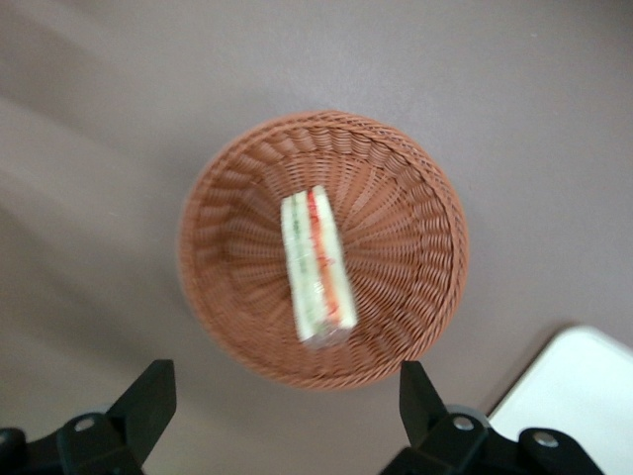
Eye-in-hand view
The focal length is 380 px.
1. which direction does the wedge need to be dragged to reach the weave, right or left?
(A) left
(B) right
B
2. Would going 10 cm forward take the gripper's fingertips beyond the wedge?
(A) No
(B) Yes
A
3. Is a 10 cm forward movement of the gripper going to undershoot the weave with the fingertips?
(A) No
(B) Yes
B
